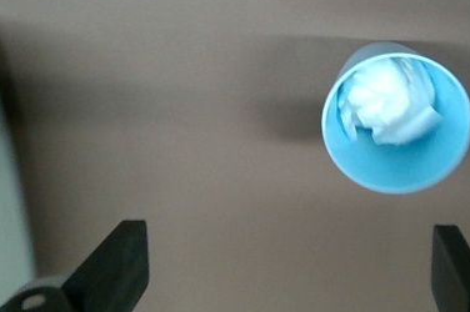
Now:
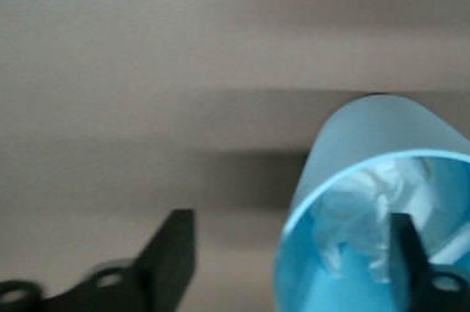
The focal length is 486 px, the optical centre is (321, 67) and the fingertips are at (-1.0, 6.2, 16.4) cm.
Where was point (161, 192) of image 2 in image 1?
[242, 101]
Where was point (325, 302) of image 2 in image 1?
[349, 152]
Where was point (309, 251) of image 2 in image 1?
[340, 126]
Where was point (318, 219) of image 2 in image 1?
[343, 107]
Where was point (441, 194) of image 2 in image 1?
[415, 93]
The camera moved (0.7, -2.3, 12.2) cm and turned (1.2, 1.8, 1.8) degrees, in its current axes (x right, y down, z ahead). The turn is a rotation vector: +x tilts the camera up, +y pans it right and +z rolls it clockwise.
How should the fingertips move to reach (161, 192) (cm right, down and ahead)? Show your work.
Match in image 1: (242, 101)
Lens distortion: small
Corrected for the turn = (242, 101) rotated by (-1.2, -1.8, -1.8) degrees = (227, 114)
Disparity in y = 114 - 192 = -78 px
Pixels from centre = 114 - 67 = 47 px
Depth = (focal length * move down - pixels from centre * move ahead) / disparity = (486 * (-2.3) - 47 * 12.2) / (-78) = (-1117.8 - 573.4) / (-78) = -1691.2 / (-78) = 21.7 cm
Right of the camera = (x - centre x) * depth / focal length = (161 - 321) * 21.7 / 486 = -7.1 cm
Down from the camera = (y - centre y) * depth / focal length = (192 - 67) * 21.7 / 486 = 5.6 cm
Offset = (right, down, depth) - fingertips = (-7.1, 5.6, 21.7) - (-1.0, 6.2, 16.4) = (-6.1, -0.6, 5.3) cm
Is that point where the fingertips would close? no
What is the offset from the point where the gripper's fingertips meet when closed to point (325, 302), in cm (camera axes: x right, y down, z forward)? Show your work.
Match in image 1: (349, 152)
Lens distortion: small
Corrected for the turn = (349, 152) rotated by (-1.2, -1.8, -1.8) degrees = (337, 162)
Disparity in y = 162 - 302 = -140 px
Pixels from centre = 162 - 67 = 95 px
Depth = (focal length * move down - pixels from centre * move ahead) / disparity = (486 * (-2.3) - 95 * 12.2) / (-140) = (-1117.8 - 1159) / (-140) = -2276.8 / (-140) = 16.3 cm
Right of the camera = (x - centre x) * depth / focal length = (325 - 321) * 16.3 / 486 = 0.1 cm
Down from the camera = (y - centre y) * depth / focal length = (302 - 67) * 16.3 / 486 = 7.9 cm
Offset = (right, down, depth) - fingertips = (0.1, 7.9, 16.3) - (-1.0, 6.2, 16.4) = (1.1, 1.7, -0.1) cm
Is that point where the fingertips would close? maybe
